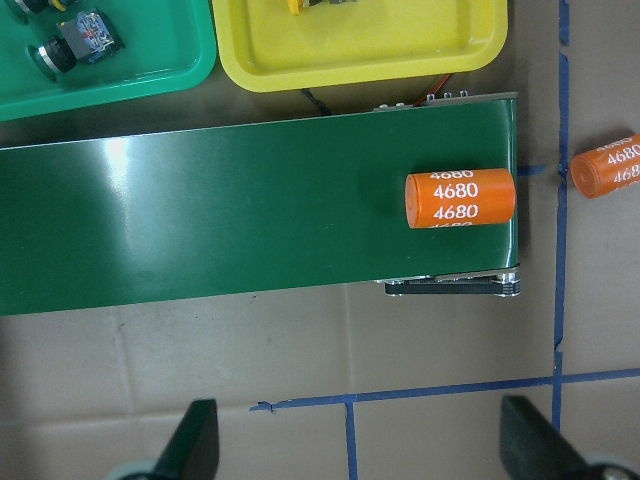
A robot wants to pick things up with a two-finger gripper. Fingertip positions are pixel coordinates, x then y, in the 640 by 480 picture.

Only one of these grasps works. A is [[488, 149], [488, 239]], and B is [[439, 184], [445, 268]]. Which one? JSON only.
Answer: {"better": "A", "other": "finger_hits_object"}

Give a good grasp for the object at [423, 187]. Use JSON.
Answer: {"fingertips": [[456, 235], [457, 158]]}

